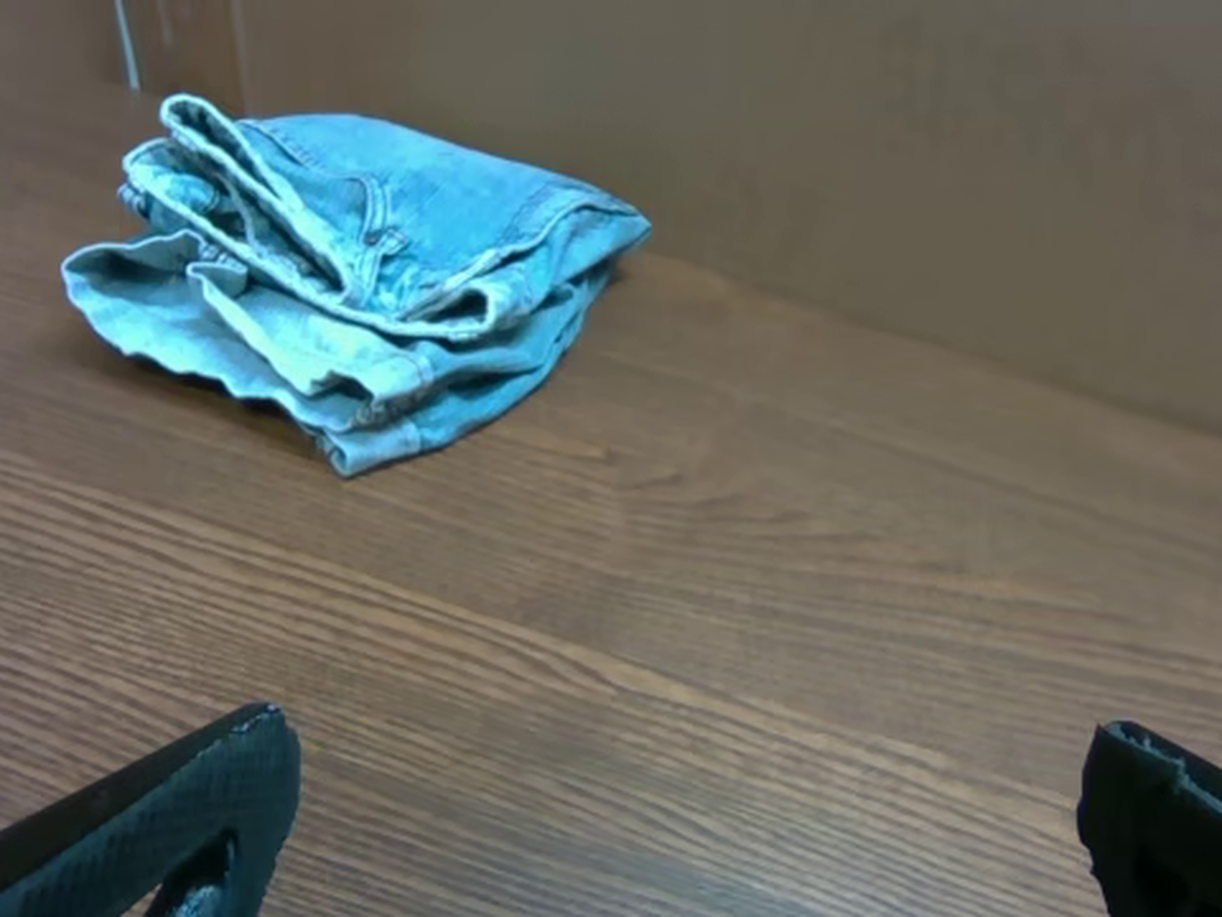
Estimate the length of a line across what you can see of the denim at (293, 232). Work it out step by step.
True size ≈ 21.5 cm
Edge pixels: (141, 147), (545, 373)
Apparent size = √((545 - 141)² + (373 - 147)²) = 463 px
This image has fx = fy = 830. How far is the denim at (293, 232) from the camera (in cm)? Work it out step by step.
Depth = focal length · true size / apparent size = 830 · 21.5 / 463 = 38.5 cm
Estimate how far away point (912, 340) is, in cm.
60.8
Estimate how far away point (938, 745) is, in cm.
31.2
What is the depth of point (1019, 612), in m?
0.388
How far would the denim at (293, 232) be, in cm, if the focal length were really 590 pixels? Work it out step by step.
Depth = focal length · true size / apparent size = 590 · 21.5 / 463 = 27.4 cm
